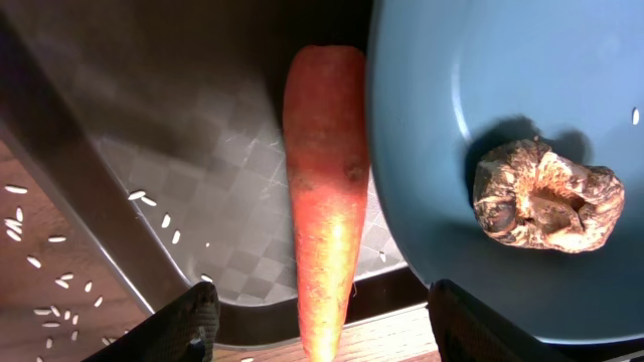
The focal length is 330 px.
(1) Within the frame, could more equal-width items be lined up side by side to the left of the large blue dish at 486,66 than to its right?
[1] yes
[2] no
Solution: 1
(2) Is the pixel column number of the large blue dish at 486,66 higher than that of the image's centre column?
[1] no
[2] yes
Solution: 2
